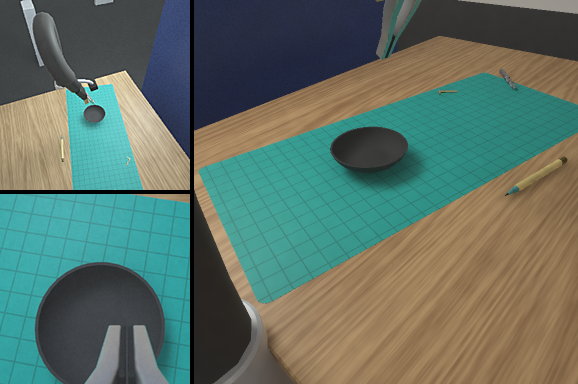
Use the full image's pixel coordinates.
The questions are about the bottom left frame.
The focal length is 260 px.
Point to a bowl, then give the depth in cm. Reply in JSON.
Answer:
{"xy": [89, 316], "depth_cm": 26.2}

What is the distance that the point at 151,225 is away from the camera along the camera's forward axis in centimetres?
27.5

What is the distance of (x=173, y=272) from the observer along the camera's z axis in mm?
263

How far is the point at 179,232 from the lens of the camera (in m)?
0.270

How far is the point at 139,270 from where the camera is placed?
268mm

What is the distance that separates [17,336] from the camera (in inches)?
10.66

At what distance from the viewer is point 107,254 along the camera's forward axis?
275mm

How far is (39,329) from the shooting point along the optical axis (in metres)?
0.242

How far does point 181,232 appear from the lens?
0.885ft
